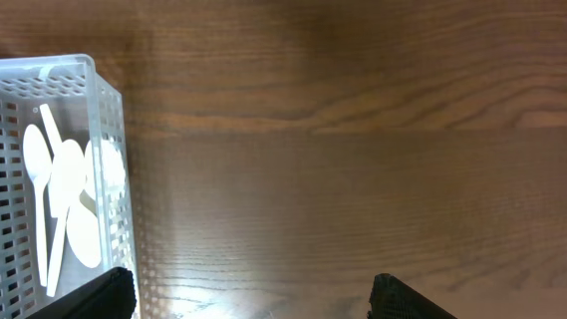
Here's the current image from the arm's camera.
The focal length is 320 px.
Input: How far is it, along the gripper's heading, from the fingertips to the white handle @ [41, 237]? (in mm) A rough figure will do. Leave out the unit.
Output: 204
Input: Tell me how much farther the gripper must advance to line up with the white spoon @ [37, 159]. (in mm) A rough figure will do. Leave out the unit.
Output: 229
Input: Left or right: where is the white handle @ [41, 237] relative to the jaws?
Output: left
Input: Which side of the fingers is the white spoon @ [37, 159] on, and how far over? (in mm) A rough figure will do. Leave out the unit. Positive means right.
Output: -217
